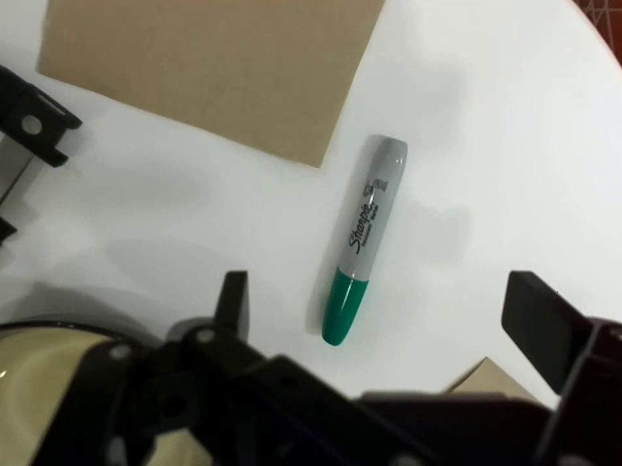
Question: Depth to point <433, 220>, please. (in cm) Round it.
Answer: 30cm

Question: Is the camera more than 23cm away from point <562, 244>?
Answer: yes

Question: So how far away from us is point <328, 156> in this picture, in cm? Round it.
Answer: 28cm

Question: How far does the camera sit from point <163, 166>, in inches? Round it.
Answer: 11in

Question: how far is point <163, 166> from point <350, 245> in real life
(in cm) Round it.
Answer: 12cm

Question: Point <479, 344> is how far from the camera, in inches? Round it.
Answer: 13in

